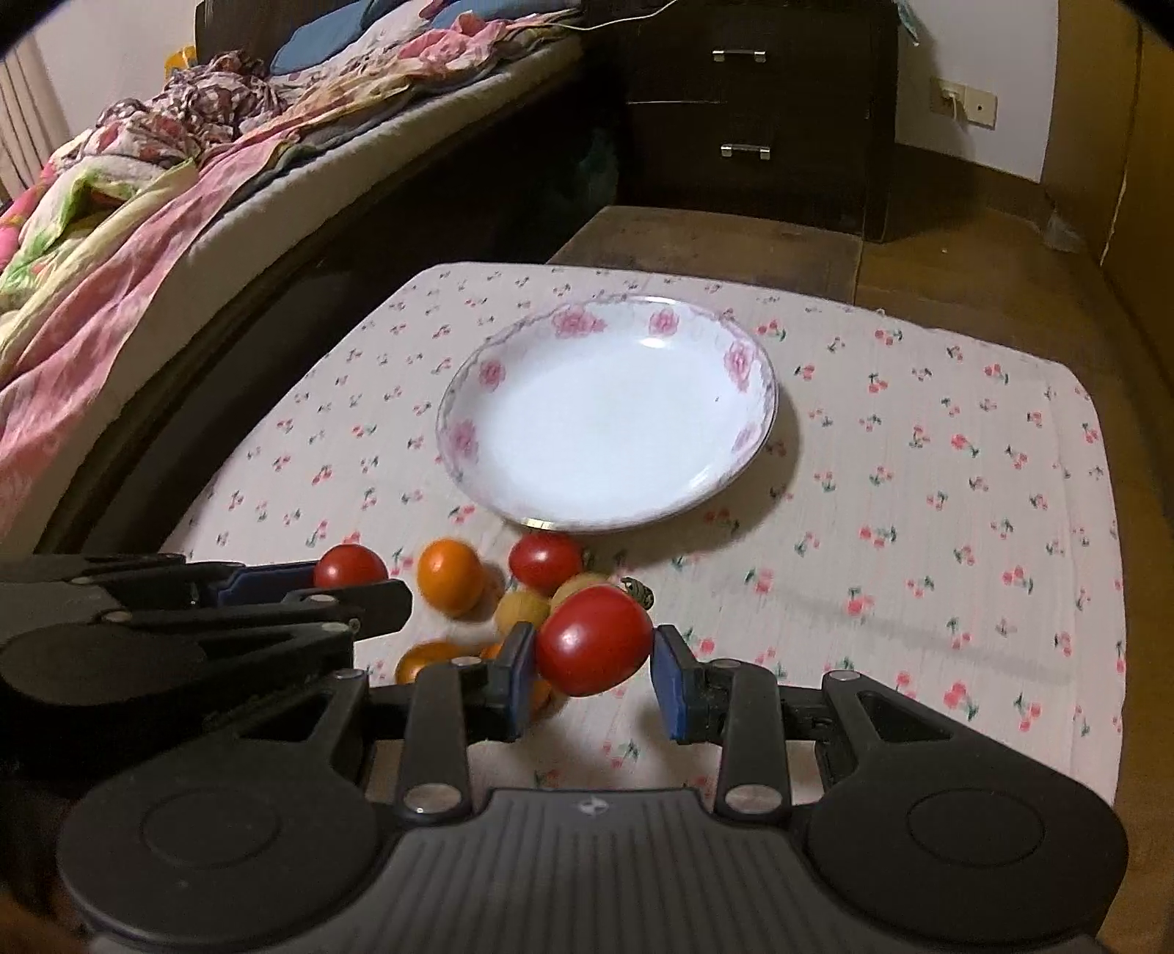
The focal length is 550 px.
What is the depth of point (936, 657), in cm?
20.3
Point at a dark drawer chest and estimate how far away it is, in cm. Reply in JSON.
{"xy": [756, 111], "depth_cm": 75.8}
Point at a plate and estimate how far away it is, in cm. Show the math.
Position in the image: (470, 397)
Endpoints: (436, 444), (778, 382)
Size in pixels = √((778 − 436)² + (444 − 382)²) = 348 px
Physical size ≈ 18.3 cm
Depth = focal length × physical size / size in pixels = 550 × 18.3 / 348 = 28.9 cm
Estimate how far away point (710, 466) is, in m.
0.28
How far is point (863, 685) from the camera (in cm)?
8.4
